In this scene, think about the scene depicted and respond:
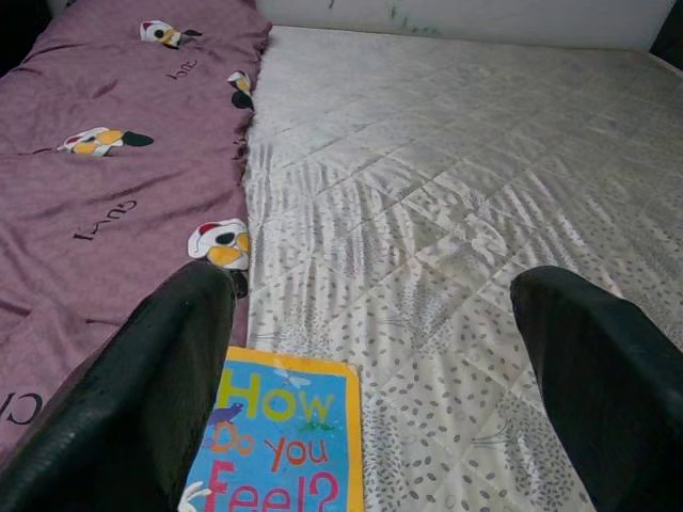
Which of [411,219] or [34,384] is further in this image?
[411,219]

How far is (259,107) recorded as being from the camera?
0.864 m

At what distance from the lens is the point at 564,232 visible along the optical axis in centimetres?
64.9

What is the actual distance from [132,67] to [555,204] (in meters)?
0.842

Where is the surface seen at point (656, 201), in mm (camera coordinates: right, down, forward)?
(541, -89, 741)

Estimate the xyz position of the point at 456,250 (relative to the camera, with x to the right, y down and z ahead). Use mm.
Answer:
(158, -3, 598)

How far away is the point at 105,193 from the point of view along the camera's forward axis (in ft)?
1.917

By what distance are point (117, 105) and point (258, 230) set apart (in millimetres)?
414

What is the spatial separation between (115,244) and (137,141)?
0.249 m

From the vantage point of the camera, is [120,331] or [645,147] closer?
[120,331]

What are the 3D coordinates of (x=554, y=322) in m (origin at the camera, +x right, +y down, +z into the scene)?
(0.042, 0.014, 0.085)

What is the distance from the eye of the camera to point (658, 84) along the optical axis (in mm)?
1175

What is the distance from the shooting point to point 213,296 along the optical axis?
85 mm

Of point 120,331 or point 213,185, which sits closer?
point 120,331

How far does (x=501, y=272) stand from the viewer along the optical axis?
57.1cm

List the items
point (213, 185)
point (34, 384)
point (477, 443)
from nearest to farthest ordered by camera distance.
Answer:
point (34, 384), point (477, 443), point (213, 185)

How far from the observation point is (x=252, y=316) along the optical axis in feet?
1.598

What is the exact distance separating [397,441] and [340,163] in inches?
18.53

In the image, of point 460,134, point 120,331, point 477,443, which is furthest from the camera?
point 460,134

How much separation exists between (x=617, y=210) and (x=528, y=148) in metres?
0.207

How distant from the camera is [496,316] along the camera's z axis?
1.687 feet

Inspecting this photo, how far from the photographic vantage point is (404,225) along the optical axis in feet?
2.060

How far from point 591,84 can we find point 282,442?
1201 millimetres
